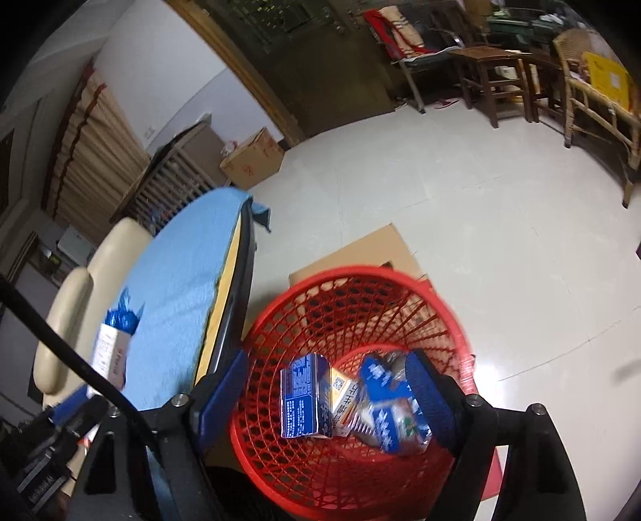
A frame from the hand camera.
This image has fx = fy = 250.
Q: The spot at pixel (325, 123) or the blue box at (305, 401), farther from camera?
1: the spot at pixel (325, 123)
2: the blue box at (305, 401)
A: 1
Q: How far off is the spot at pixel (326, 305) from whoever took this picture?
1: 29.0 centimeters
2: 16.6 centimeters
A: 1
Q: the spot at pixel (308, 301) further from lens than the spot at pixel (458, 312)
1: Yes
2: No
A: 2
